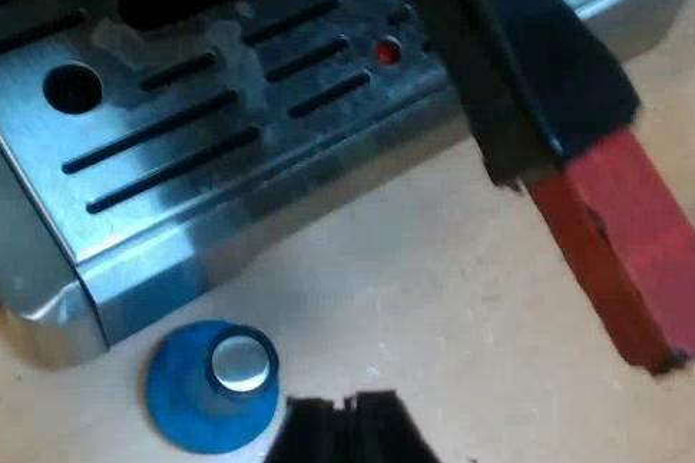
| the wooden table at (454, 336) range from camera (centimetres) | 36.9 |
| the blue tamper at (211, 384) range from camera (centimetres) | 26.8 |
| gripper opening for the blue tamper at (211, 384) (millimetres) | 51 |
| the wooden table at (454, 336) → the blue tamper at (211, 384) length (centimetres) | 13.6 |
